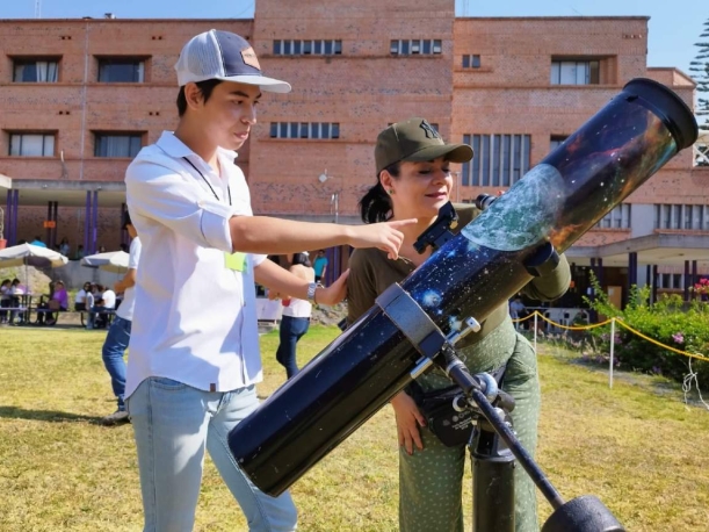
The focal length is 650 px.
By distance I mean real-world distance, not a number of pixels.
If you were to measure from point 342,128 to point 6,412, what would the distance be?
32077mm

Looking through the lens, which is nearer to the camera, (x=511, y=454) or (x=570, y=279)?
(x=511, y=454)

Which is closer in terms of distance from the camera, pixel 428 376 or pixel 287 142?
pixel 428 376

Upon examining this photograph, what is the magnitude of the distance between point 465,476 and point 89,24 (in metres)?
41.3

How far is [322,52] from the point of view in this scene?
3743cm

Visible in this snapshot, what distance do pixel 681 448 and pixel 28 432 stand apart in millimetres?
5877

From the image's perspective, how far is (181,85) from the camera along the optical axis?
6.39 feet

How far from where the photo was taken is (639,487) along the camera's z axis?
4.69m

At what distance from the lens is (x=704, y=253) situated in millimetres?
26574

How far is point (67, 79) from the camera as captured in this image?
126 ft

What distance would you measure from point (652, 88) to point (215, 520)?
3436mm

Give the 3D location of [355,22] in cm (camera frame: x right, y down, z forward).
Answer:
(7, -1392, 3725)

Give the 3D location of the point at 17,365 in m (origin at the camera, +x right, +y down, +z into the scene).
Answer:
(-5.29, 1.56, 10.19)

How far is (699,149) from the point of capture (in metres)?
39.6

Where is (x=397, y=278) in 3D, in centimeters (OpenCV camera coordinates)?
(15, 4, 221)

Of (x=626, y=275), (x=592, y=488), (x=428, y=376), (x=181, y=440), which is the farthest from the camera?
(x=626, y=275)

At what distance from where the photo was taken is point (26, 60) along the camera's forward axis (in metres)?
39.7

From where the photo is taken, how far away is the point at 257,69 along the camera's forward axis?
1.96 metres

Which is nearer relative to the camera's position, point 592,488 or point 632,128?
point 632,128

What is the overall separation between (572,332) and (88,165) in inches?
1184

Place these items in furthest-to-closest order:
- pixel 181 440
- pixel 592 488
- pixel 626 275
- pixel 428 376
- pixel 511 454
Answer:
pixel 626 275
pixel 592 488
pixel 428 376
pixel 181 440
pixel 511 454

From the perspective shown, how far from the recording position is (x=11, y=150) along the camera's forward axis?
38.7m

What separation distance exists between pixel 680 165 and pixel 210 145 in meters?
40.4
